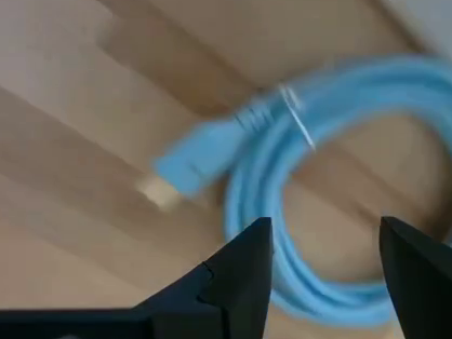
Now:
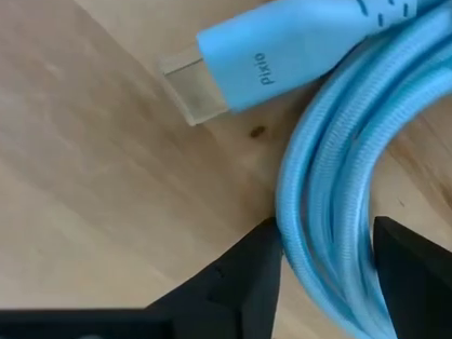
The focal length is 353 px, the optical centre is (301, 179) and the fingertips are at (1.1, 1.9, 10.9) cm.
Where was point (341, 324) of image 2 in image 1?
[304, 315]
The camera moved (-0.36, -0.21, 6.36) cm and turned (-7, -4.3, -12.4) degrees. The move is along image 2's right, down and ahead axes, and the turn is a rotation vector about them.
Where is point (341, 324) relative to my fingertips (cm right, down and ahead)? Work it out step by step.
In image 1: (304, 315)
Lens distortion: small
With the camera's turn undone = (304, 315) rotated by (7, 4.3, 12.4) degrees = (306, 268)
Parallax in y = 268 - 324 = -56 px
Pixels from centre = 268 - 179 = 89 px
Depth = (focal length × move down - pixels from centre × move ahead) / parallax = (353 × (-0.21) - 89 × 6.36) / (-56) = (-74.13 - 566.04) / (-56) = -640.17 / (-56) = 11.4 cm
Right of the camera = (x - centre x) × depth / focal length = (341 - 301) × 11.4 / 353 = 1.3 cm
Down from the camera = (y - centre y) × depth / focal length = (324 - 179) × 11.4 / 353 = 4.7 cm
Offset = (right, down, depth) - fingertips = (1.3, 4.7, 11.4) - (1.1, 1.9, 10.9) = (0.2, 2.8, 0.5) cm
Between the fingers? no
